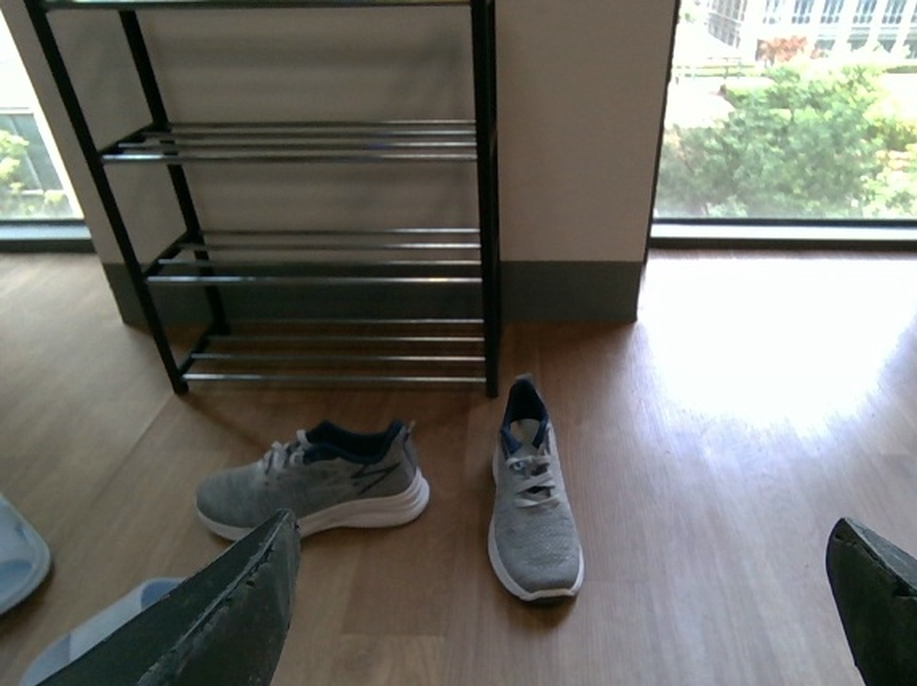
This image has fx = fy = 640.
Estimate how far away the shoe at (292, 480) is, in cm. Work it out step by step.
Real size ≈ 27.2 cm
Edges: (198, 490), (418, 467)
Size in pixels = sqrt((418 - 198)^2 + (490 - 467)^2) = 221 px
Distance = focal length * real size / size in pixels = 640 * 27.2 / 221 = 78.8 cm
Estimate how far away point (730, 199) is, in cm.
159.7
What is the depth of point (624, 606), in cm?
68.1
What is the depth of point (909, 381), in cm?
104.7
